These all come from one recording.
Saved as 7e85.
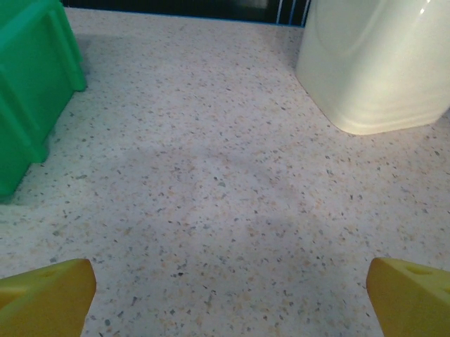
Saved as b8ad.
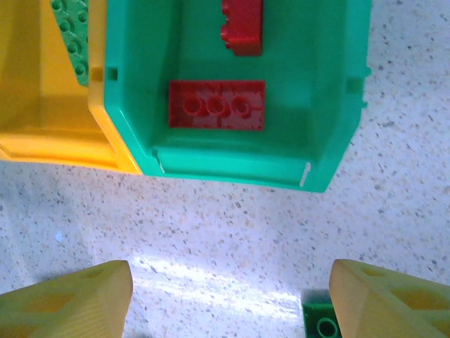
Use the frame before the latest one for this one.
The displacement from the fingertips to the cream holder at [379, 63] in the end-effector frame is 0.11 metres right, 0.06 metres up and 0.14 metres forward.
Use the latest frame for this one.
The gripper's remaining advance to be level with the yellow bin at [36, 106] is 0.16 metres.
